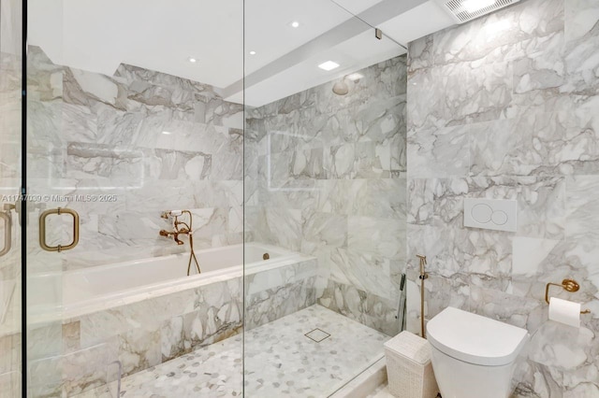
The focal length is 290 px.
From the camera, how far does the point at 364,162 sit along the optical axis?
7.45ft

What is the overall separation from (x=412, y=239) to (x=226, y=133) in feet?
7.85

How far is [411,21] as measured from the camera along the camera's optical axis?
6.02ft

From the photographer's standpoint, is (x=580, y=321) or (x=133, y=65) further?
(x=133, y=65)

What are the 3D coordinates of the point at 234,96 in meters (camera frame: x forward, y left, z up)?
(3.28, 0.73, 1.16)

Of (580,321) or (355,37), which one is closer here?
(580,321)

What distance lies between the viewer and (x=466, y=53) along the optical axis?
1.86 metres

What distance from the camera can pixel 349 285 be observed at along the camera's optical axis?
90.7 inches

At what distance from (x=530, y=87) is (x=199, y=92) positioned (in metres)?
2.92

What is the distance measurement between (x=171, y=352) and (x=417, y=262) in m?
1.86

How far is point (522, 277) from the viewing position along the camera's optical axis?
5.50 feet

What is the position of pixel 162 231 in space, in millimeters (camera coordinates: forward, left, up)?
(2967, 1401, -330)

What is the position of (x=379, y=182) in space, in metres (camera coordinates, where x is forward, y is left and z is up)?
(2.29, -0.63, 0.13)

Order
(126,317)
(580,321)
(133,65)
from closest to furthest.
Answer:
(580,321)
(126,317)
(133,65)

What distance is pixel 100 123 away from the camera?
2.61m

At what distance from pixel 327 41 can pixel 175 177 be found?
6.65 feet

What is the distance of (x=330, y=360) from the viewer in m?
2.00

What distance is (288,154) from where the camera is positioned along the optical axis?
6.25 feet

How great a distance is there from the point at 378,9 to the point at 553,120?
47.4 inches

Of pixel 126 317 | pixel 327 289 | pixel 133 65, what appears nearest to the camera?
pixel 126 317

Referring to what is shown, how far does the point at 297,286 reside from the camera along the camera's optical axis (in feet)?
6.87

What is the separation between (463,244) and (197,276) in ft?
6.37

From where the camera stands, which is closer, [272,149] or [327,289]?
[272,149]
